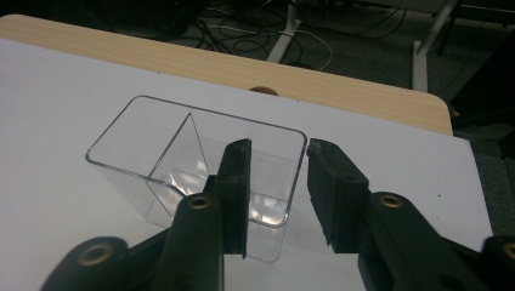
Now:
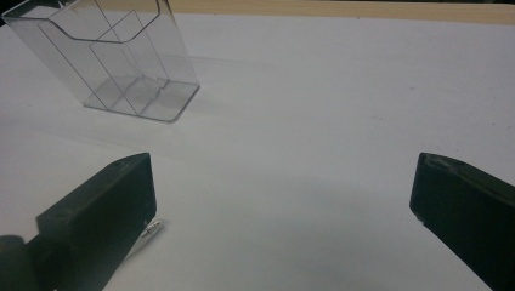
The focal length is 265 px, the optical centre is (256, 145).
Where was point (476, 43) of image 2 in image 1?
[396, 147]
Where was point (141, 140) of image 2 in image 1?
[54, 245]
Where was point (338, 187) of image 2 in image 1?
out of view
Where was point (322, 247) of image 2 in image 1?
out of view
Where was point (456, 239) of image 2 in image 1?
on the gripper
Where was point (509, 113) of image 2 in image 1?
hidden
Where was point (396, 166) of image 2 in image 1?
out of view
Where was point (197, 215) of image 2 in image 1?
out of view
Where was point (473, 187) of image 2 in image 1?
on the gripper
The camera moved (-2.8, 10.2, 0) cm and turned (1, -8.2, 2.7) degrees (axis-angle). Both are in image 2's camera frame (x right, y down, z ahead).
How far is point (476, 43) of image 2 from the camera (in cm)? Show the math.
Match in image 1: (396, 147)
Lens distortion: small
Corrected for the turn = (396, 147) rotated by (-1, 8.2, -2.7) degrees = (449, 144)
Shift in y = 144 − 43 = 101 px
Pixels from centre = 144 − 145 = -1 px
Depth = (focal length × move down − pixels from centre × move ahead) / shift = (265 × 10.2 − (-1) × 0) / 101 = (2703 − 0) / 101 = 2703 / 101 = 26.8 cm
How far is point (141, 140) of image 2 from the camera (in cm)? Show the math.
Match in image 1: (54, 245)
Lens distortion: small
Corrected for the turn = (54, 245) rotated by (-1, 8.2, -2.7) degrees = (112, 249)
Shift in y = 249 − 140 = 109 px
Pixels from centre = 249 − 145 = 104 px
Depth = (focal length × move down − pixels from centre × move ahead) / shift = (265 × 10.2 − 104 × 0) / 109 = (2703 − 0) / 109 = 2703 / 109 = 24.8 cm
